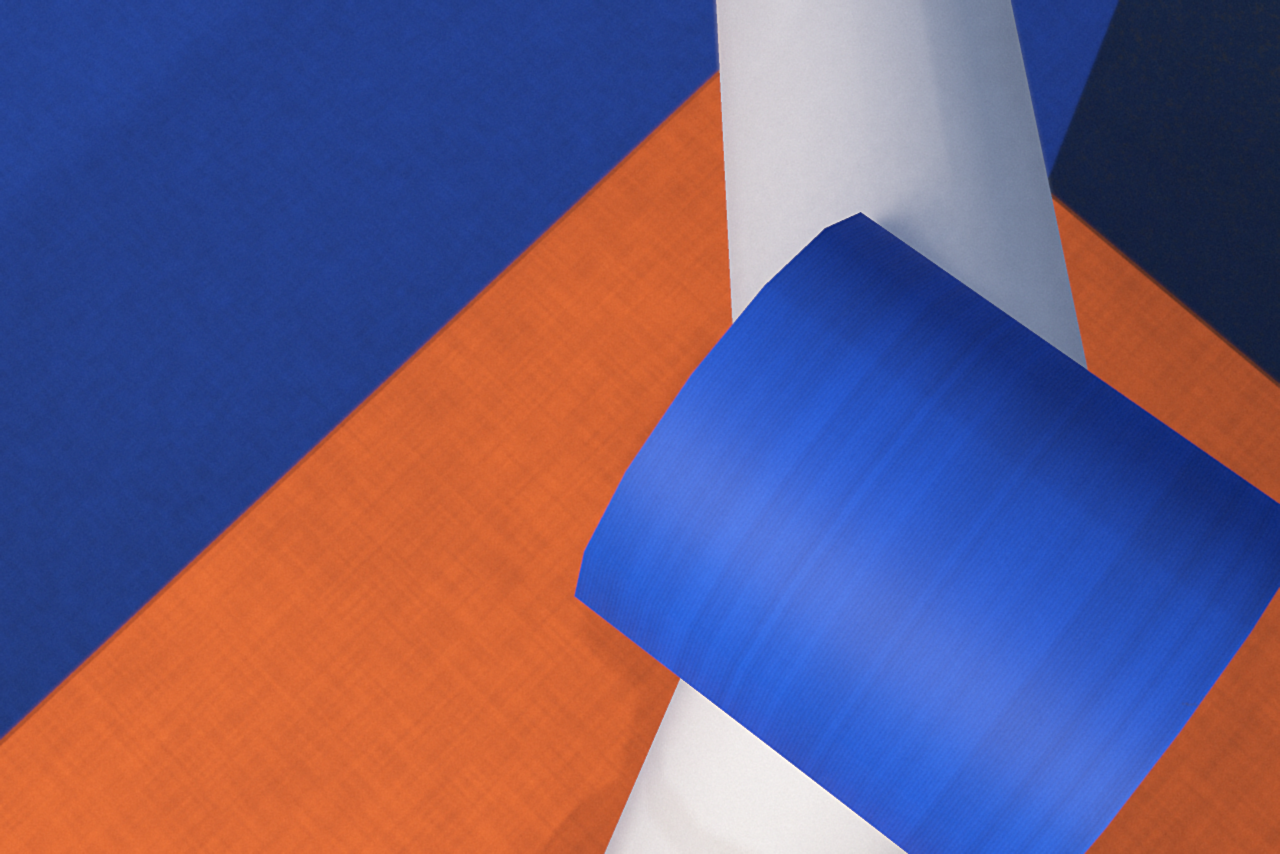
Estimate, in the real 3D scene, the distance from point [827, 805] to point [895, 320]. Use m.

Best guess: 0.058m.

Range to point [1010, 205] (m)?

Point [1010, 205] sits about 0.233m away.

How far is it from point [704, 778] over to point [1010, 205] (m)?

0.076m

Is point [895, 320] further away from the camera than point [704, 778]?

no

Tell me the distance from the viewpoint to point [456, 602]. Use m.

About 0.520m from the camera.

What depth would a depth sensor at the camera report for point [538, 7] (m)?

The depth is 1.295m.

how far away is point [956, 362] from point [538, 7]
Use m.

1.126m or so.

